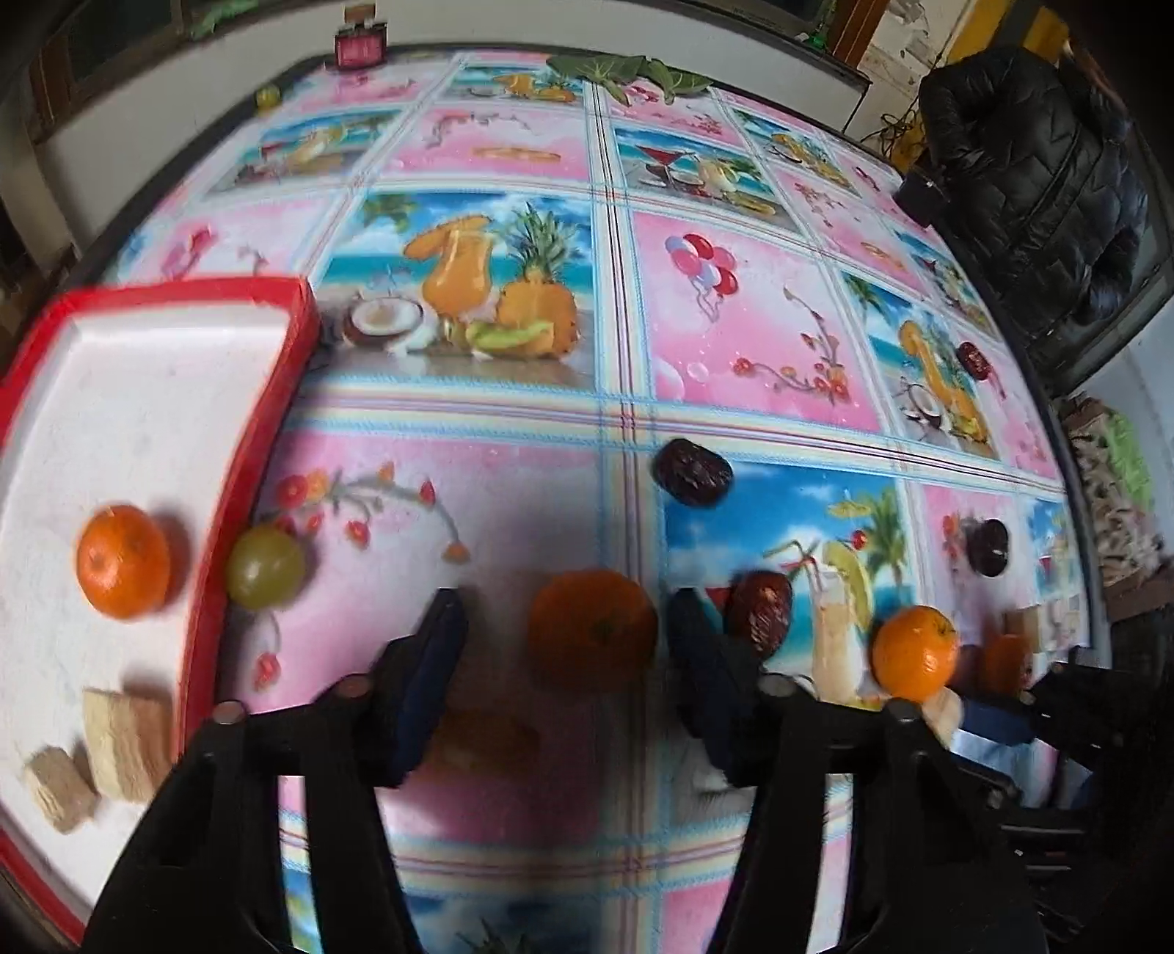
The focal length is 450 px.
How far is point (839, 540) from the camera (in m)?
0.155
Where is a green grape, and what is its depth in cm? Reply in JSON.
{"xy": [265, 567], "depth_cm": 10.4}
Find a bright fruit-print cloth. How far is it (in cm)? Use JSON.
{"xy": [734, 331], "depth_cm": 18.9}
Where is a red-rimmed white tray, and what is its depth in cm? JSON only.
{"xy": [243, 441], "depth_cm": 10.5}
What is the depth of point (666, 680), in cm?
12.6
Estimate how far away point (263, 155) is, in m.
0.213
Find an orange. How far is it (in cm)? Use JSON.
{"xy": [593, 630], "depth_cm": 10.5}
